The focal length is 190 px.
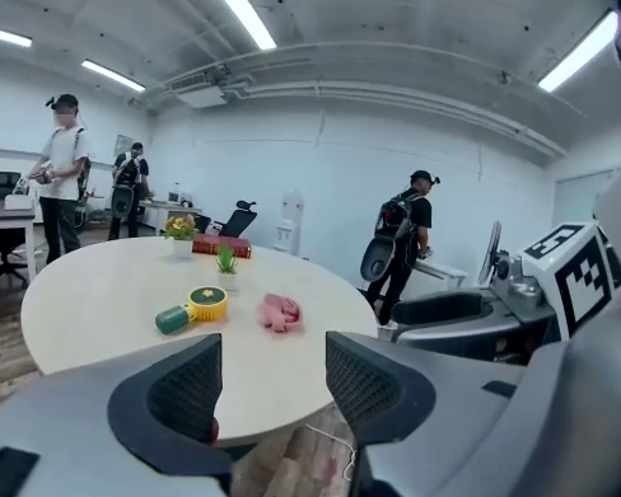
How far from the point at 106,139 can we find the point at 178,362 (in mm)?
5352

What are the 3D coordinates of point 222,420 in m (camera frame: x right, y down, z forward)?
(-0.088, 0.193, 0.158)

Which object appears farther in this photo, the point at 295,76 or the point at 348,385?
the point at 295,76

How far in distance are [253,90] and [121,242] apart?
314.8cm

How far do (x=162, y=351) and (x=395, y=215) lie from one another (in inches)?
80.69

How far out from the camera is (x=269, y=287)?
545 millimetres

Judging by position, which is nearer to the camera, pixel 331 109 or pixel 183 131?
pixel 331 109

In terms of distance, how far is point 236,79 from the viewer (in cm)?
240.4

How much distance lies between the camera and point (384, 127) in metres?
2.640

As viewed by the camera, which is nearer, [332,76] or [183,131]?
[332,76]

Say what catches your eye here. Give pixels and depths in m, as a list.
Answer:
- fan [196, 308]: 0.302 m

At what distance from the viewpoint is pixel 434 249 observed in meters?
2.650

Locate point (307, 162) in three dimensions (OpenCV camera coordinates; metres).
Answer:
(-0.020, -1.357, 2.888)

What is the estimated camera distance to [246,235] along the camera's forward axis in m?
3.149

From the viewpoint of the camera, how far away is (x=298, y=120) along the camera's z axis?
112.79 inches

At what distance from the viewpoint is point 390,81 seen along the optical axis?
2.286 metres

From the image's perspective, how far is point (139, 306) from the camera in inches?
11.11

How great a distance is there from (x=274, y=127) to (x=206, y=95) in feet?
4.828
